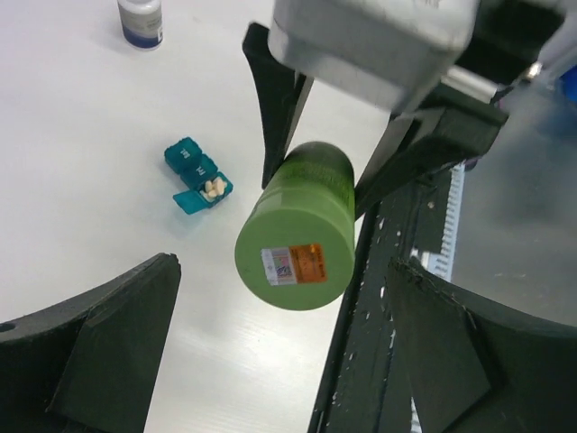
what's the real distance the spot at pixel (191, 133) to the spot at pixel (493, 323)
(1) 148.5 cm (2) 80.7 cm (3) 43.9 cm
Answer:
(3) 43.9 cm
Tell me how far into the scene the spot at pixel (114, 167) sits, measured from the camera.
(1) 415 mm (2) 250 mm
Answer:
(1) 415 mm
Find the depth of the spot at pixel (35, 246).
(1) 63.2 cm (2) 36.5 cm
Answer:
(2) 36.5 cm
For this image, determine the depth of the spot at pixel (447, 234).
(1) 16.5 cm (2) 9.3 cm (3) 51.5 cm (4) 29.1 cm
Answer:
(3) 51.5 cm
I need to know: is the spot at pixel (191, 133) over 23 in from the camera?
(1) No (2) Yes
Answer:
(1) No
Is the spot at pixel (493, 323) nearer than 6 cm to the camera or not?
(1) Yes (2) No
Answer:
(2) No
